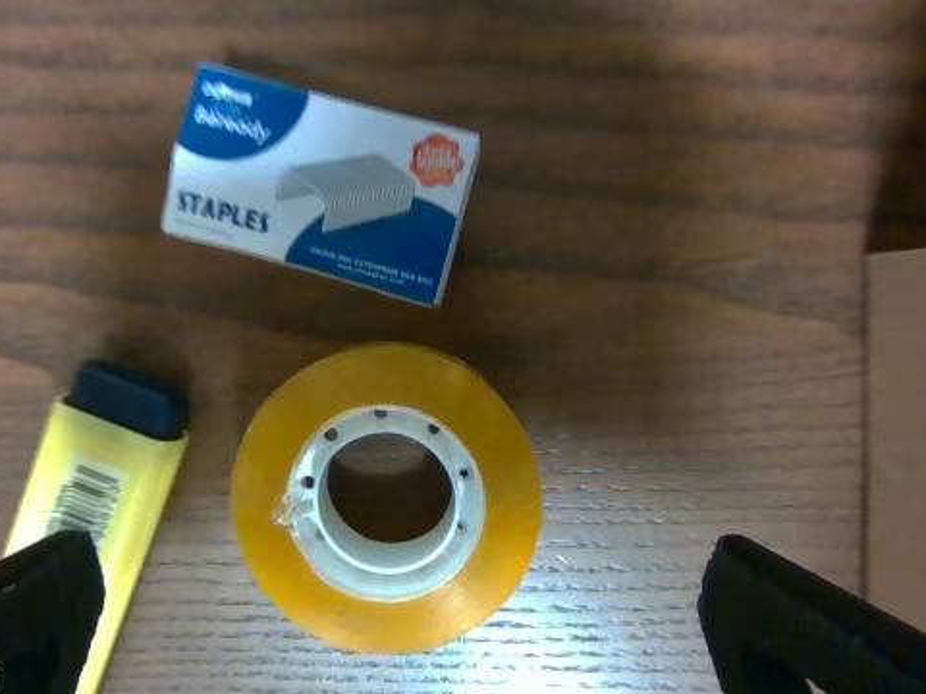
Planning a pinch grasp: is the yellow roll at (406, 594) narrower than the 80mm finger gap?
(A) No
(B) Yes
(B)
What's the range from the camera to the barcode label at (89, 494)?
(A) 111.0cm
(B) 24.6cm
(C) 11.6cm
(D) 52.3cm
(C)
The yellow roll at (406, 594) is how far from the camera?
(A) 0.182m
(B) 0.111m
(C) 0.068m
(B)
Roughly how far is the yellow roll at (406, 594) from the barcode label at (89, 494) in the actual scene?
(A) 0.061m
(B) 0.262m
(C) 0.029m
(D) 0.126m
(A)
